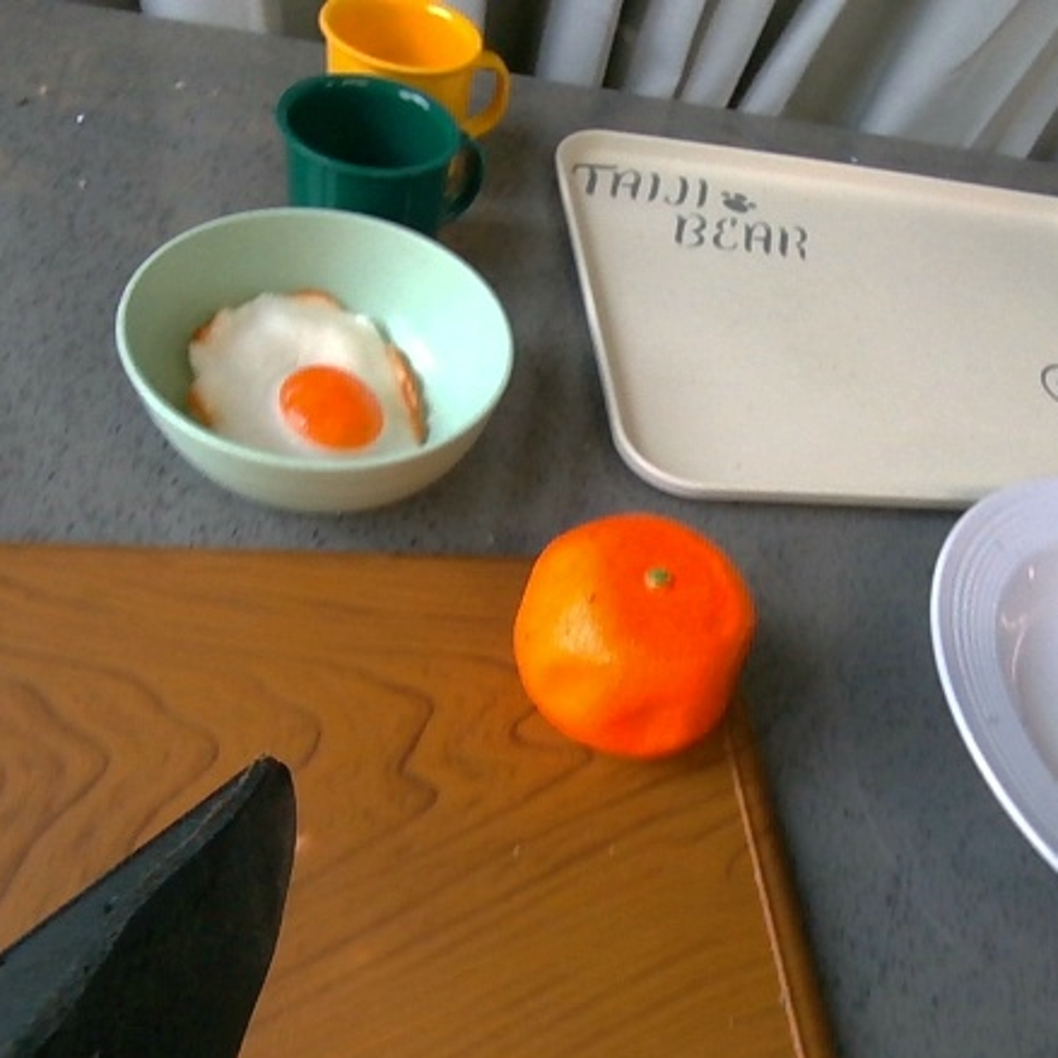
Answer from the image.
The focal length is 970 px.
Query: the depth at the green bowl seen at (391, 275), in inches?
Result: Close to 14.7in.
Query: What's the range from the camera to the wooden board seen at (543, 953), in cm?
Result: About 26.5cm.
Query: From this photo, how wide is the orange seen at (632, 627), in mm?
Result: Around 66mm, I'd say.
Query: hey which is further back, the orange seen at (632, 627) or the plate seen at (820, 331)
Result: The plate.
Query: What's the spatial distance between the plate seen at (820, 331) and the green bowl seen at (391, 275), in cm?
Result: I get 21.9cm.
